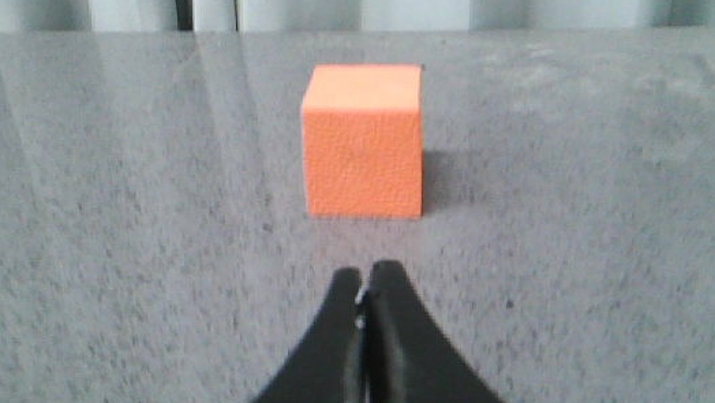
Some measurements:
- Could you estimate how far the orange cube is from the camera?
- The range from the camera to the orange cube is 0.32 metres.
